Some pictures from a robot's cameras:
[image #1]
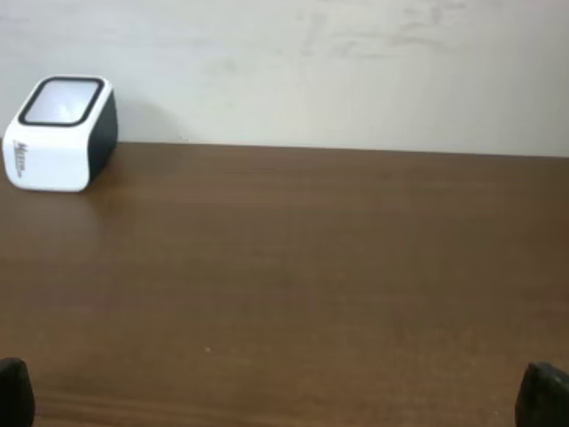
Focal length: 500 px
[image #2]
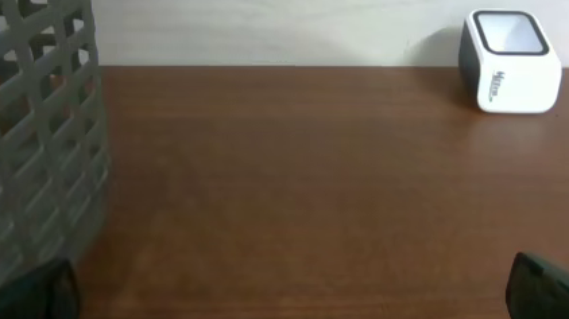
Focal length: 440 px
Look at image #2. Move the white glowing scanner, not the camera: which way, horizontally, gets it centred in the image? left
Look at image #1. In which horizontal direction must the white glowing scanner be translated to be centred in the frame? right
